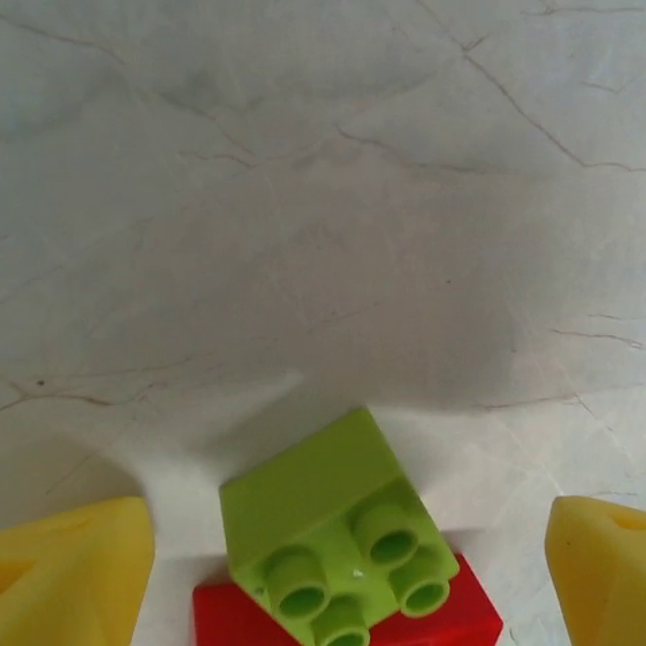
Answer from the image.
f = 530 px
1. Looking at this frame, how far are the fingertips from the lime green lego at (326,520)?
Around 1.3 cm, I'd say.
